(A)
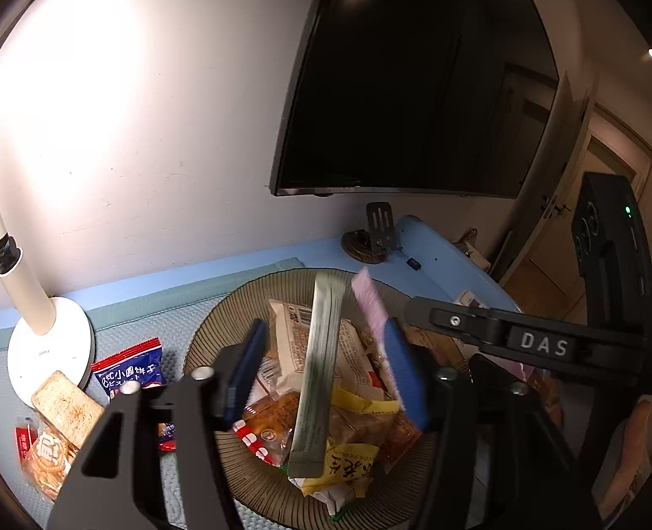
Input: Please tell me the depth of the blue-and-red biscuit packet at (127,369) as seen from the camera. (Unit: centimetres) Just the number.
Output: 17.6
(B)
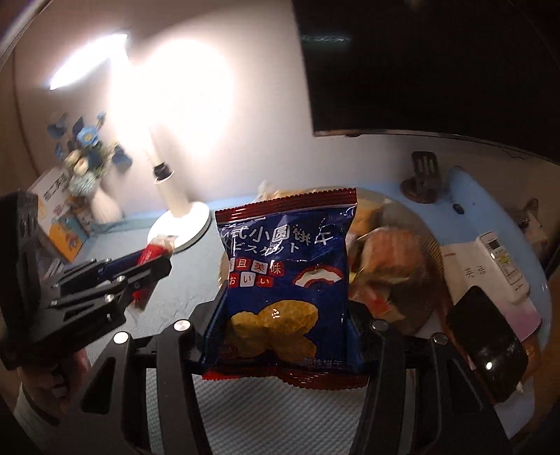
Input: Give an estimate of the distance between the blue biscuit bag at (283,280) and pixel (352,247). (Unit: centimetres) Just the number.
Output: 15.4
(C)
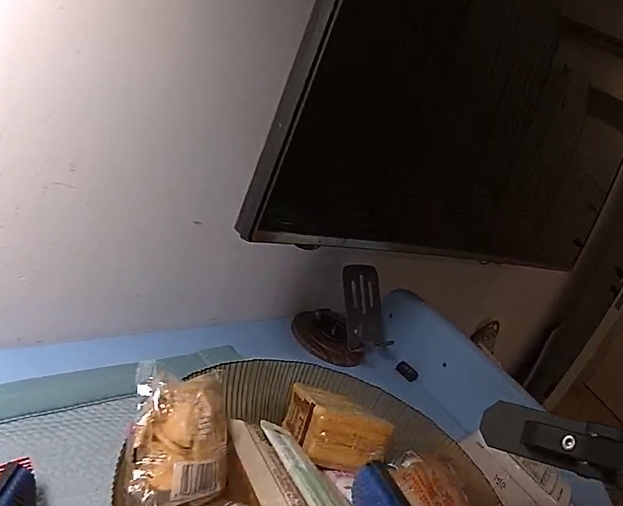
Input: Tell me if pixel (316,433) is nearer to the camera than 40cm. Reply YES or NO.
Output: YES
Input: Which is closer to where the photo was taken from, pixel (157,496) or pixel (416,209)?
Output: pixel (157,496)
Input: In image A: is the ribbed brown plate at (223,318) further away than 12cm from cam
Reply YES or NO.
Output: YES
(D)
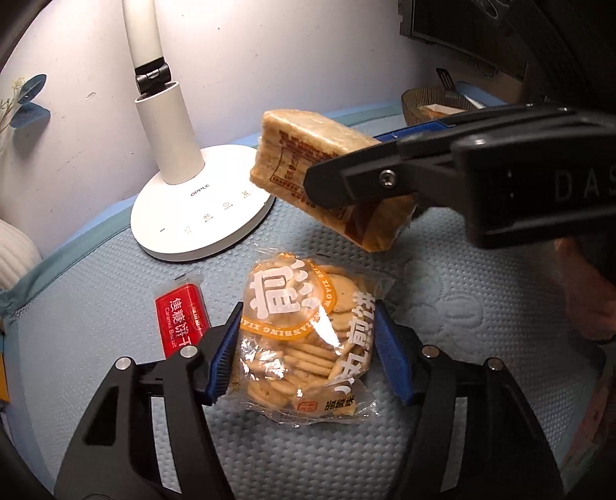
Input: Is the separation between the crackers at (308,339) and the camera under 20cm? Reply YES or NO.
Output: YES
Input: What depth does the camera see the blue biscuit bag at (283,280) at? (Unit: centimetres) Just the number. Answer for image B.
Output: 9.8
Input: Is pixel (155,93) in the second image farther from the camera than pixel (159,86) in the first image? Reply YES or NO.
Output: YES
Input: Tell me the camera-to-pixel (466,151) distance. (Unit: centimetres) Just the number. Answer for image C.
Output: 40.5
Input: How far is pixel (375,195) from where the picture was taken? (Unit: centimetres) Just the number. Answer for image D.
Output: 6.9
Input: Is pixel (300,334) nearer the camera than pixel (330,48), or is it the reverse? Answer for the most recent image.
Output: pixel (300,334)
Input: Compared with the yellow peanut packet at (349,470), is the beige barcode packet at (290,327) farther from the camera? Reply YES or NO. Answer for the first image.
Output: YES
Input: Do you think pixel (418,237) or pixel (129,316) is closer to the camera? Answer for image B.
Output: pixel (418,237)
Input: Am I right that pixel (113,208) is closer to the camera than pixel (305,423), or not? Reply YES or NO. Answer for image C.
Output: NO
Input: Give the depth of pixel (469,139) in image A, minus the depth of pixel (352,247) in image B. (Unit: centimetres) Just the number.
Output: 10.8
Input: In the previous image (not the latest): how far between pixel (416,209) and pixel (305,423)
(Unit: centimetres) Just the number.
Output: 20.2
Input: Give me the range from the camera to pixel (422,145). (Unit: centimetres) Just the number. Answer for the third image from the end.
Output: 38.0
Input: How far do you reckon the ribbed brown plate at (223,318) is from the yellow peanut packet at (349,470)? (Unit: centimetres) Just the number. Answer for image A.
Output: 16.6
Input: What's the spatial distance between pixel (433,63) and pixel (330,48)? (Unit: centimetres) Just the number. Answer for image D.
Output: 32.0
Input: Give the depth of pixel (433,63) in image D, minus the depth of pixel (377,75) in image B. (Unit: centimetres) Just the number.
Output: 15.7
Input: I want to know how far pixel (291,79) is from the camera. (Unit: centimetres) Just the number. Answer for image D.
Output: 28.1
